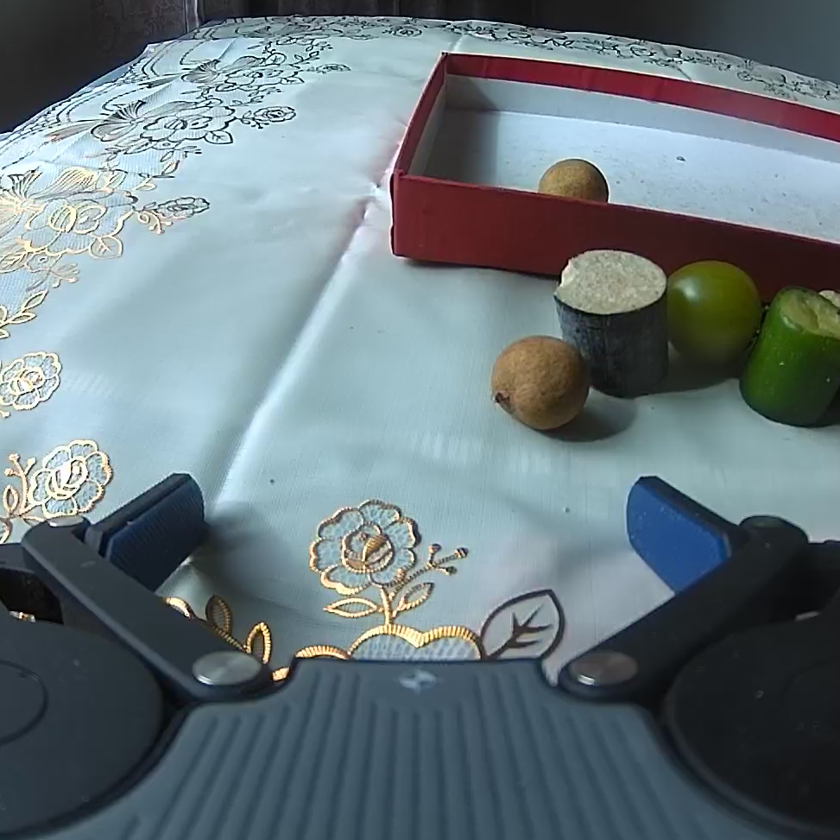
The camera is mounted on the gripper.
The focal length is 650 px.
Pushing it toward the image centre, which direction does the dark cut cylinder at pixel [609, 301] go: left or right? left
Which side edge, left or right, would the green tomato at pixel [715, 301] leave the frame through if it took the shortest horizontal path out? right
